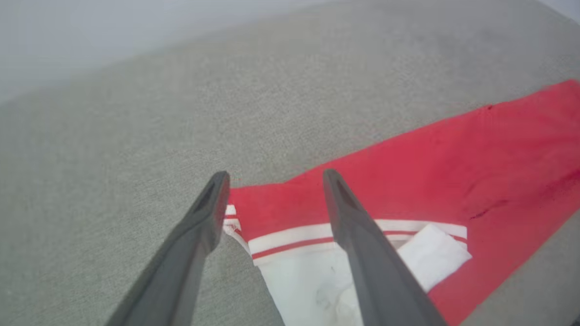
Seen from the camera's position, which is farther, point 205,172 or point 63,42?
point 63,42

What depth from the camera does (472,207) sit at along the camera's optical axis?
0.217m

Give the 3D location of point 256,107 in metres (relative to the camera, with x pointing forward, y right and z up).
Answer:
(0.273, -0.038, 0.064)

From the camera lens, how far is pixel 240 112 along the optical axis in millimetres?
269

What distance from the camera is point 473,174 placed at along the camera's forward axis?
0.764 feet

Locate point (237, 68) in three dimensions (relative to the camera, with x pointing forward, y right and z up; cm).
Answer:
(30.9, -6.8, 12.4)

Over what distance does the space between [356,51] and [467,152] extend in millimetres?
190

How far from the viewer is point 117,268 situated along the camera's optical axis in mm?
191

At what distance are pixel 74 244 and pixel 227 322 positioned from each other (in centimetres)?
15.0

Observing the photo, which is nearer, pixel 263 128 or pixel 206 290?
pixel 206 290

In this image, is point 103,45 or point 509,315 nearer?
point 509,315

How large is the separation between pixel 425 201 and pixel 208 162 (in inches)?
8.29

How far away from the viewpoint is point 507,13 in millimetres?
402

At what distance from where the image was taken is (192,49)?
335 millimetres

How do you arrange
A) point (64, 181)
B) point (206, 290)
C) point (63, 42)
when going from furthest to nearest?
point (63, 42) → point (64, 181) → point (206, 290)

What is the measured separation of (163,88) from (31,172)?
6.44 inches

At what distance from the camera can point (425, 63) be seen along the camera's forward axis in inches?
12.39

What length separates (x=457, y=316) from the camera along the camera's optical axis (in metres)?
0.185

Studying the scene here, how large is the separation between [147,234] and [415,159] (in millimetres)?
259

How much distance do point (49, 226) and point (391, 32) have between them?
1.549ft

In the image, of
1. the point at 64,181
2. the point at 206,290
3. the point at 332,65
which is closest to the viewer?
the point at 206,290

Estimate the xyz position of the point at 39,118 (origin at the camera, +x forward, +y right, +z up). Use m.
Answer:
(0.274, -0.305, 0.054)

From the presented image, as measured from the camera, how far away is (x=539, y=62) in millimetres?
336
